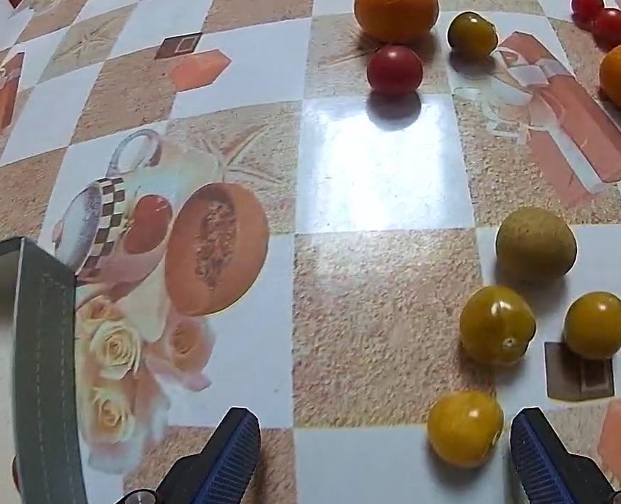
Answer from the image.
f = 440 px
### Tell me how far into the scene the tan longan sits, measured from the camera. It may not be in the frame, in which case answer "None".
It's about 11.8 cm away.

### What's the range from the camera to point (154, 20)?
24.2 cm.

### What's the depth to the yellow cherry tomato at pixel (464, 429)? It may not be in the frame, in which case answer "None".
Its depth is about 10.3 cm.

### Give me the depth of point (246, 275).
Close to 15.3 cm.

